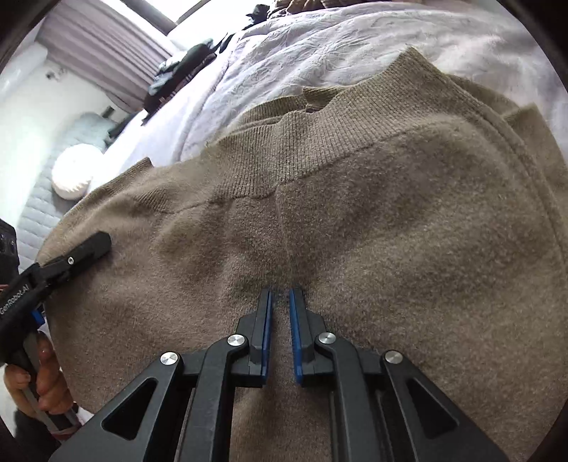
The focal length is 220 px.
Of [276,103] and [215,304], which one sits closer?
[215,304]

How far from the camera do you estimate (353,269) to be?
9.7 centimetres

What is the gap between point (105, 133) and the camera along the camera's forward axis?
40.42 inches

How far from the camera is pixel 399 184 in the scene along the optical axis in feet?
0.294

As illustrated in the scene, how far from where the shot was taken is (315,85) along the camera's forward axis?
162 millimetres

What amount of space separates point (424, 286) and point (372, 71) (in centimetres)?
18.0

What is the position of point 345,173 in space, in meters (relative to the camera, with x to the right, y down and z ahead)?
(0.035, -0.037, 0.108)

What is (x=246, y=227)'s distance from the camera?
0.447 feet

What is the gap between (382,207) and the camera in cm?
9.5

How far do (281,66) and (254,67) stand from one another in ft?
0.295

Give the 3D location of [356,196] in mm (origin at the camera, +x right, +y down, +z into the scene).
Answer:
(39, -23, 103)

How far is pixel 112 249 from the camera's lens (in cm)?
14.6

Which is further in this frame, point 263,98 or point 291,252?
point 263,98

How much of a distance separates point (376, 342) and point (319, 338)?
0.086ft

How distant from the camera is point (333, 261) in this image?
0.105 m

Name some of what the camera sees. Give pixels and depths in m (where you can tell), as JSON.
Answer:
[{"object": "white round cushion", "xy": [72, 175]}, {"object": "brown knit sweater", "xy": [355, 231], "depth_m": 0.101}]

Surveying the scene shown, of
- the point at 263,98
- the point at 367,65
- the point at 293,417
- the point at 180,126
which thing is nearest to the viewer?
the point at 293,417

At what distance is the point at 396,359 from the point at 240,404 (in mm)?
84
